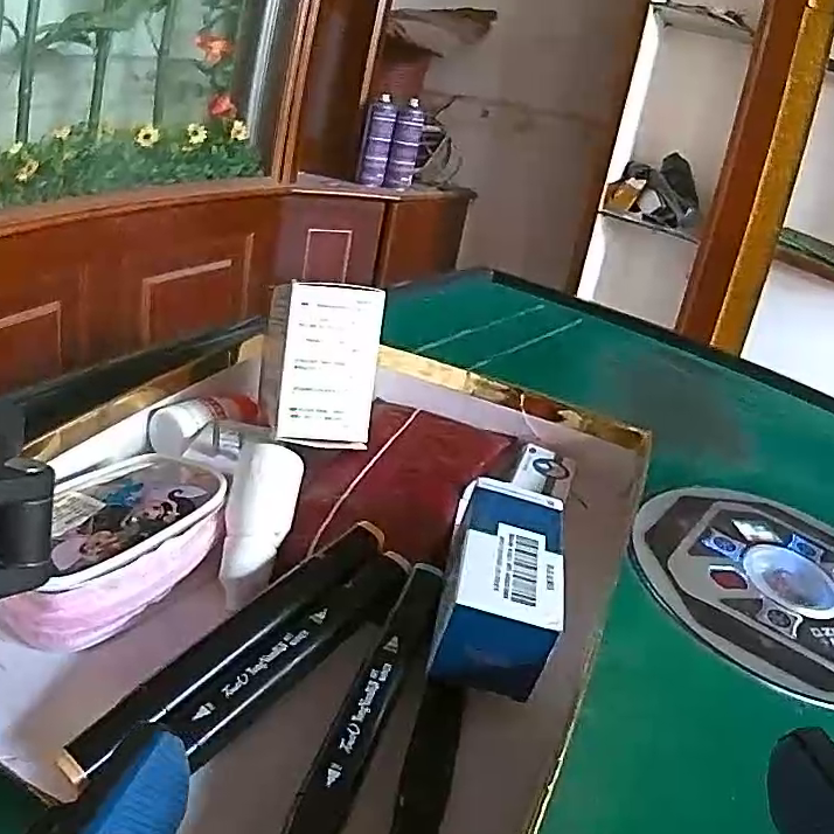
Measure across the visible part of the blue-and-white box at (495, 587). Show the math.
Real size ~ 3.7 cm
Opposite edges: (448, 578), (563, 600)
Size in pixels = sqrt((563 - 448)**2 + (600 - 578)**2) = 117 px
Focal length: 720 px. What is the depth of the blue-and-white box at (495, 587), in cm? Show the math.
Distance = focal length * real size / size in pixels = 720 * 3.7 / 117 = 22.8 cm
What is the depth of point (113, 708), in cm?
18.9
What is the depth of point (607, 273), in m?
1.63
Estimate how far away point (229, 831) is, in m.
0.18
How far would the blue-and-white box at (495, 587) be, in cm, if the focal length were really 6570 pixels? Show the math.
Distance = focal length * real size / size in pixels = 6570 * 3.7 / 117 = 207.8 cm
